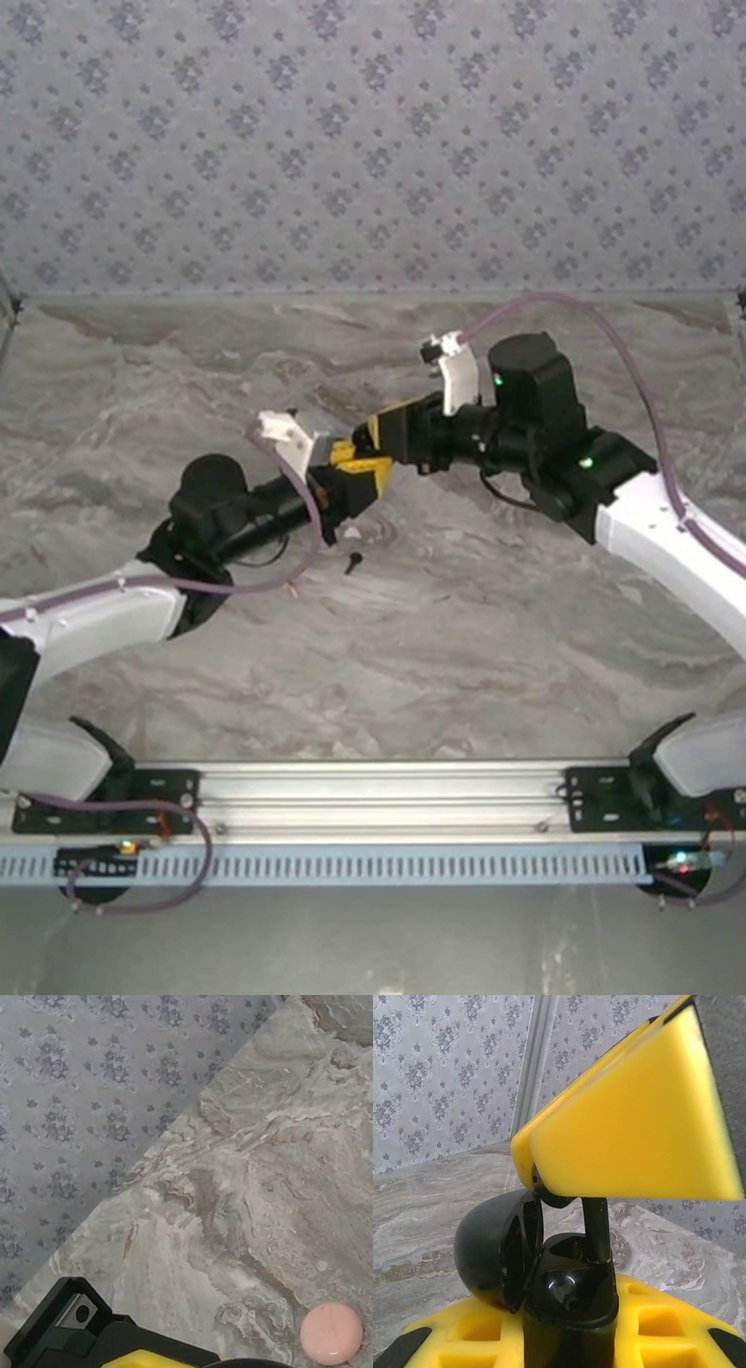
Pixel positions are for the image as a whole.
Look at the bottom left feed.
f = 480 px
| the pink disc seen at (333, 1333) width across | 0.048 metres |
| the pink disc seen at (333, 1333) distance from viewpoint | 0.366 metres |
